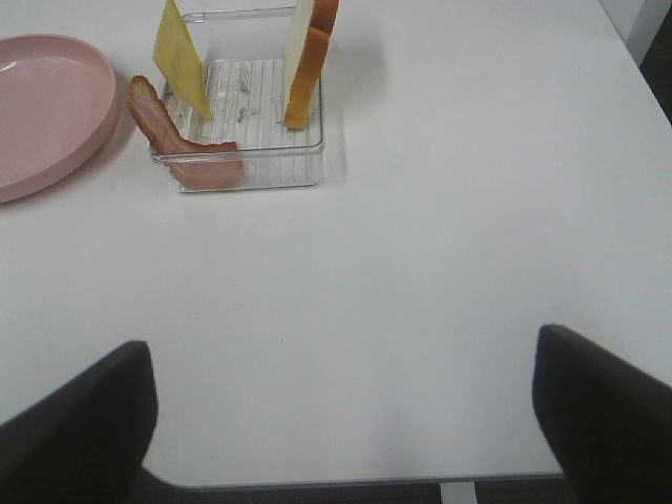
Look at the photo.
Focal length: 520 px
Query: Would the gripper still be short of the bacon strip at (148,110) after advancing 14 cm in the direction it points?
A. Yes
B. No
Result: A. Yes
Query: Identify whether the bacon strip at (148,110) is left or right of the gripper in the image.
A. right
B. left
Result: B. left
